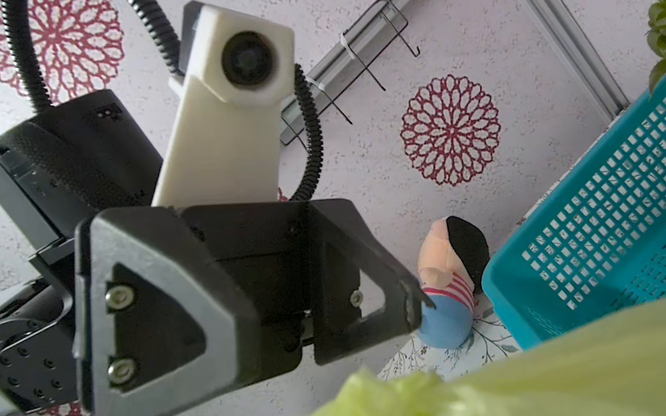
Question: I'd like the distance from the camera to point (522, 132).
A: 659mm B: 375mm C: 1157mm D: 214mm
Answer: A: 659mm

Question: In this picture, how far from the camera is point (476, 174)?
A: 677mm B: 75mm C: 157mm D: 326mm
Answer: A: 677mm

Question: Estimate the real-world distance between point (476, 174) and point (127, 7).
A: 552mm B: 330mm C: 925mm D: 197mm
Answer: A: 552mm

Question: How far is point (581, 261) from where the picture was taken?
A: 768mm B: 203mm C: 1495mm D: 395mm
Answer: D: 395mm

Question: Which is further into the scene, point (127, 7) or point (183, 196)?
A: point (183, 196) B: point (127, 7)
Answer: B: point (127, 7)

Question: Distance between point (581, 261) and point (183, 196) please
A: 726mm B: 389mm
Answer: B: 389mm

